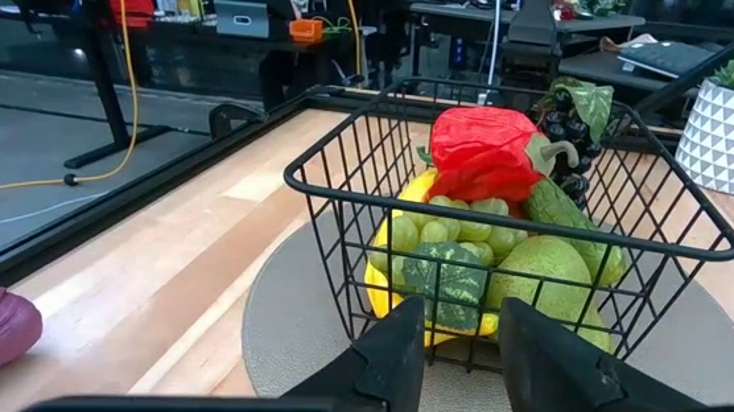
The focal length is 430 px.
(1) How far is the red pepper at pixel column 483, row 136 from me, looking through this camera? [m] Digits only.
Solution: 0.306
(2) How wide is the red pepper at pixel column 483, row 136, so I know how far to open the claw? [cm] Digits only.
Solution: 7.0
